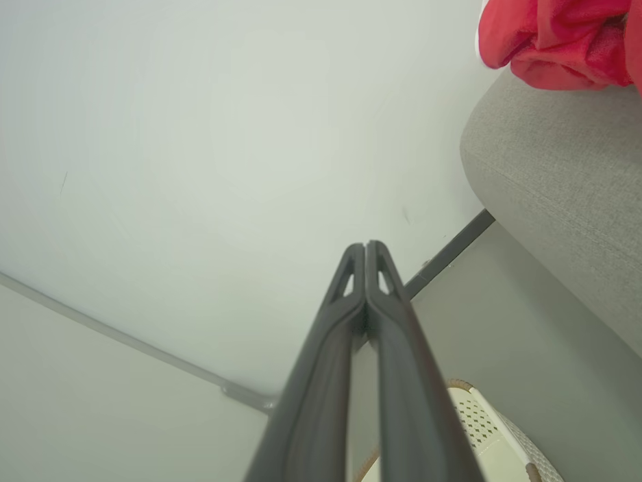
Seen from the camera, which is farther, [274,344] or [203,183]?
[274,344]

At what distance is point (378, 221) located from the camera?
2.764ft

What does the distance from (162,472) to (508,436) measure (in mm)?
812

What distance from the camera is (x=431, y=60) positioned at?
663mm

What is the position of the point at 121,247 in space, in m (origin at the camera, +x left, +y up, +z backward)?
(0.502, -0.018, -0.890)

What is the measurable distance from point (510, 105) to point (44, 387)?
1.08m

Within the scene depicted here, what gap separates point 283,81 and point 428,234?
0.50 m

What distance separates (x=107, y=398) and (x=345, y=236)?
0.71 m

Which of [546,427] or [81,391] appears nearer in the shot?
[546,427]

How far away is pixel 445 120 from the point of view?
2.364ft

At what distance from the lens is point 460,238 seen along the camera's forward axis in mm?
853

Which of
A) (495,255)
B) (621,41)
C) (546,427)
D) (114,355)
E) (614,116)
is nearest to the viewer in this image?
(621,41)

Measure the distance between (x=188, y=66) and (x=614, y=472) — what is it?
37.20 inches

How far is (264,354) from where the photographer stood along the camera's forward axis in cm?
106.1

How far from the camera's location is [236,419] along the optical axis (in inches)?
40.48

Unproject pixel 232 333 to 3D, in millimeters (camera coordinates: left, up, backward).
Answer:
(259, -273, -1021)

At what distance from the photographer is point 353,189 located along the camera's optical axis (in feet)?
2.63

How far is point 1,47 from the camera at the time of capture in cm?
66.4

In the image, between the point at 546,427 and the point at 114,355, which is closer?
the point at 546,427

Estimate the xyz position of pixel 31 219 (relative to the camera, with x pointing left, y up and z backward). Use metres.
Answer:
(0.696, 0.051, -0.850)

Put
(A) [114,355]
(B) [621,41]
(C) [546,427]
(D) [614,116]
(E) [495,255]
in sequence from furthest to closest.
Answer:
(A) [114,355] → (E) [495,255] → (C) [546,427] → (D) [614,116] → (B) [621,41]

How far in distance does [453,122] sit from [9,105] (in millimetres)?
932

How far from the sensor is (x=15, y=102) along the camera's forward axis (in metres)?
0.71
